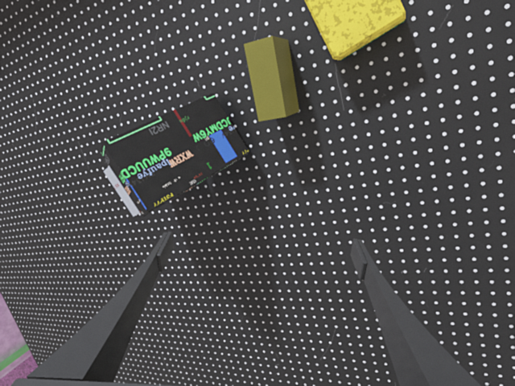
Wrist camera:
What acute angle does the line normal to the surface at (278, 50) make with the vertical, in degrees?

89 degrees

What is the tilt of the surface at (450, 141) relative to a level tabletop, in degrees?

0 degrees

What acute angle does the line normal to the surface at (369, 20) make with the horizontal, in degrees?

90 degrees

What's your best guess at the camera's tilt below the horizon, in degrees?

60 degrees

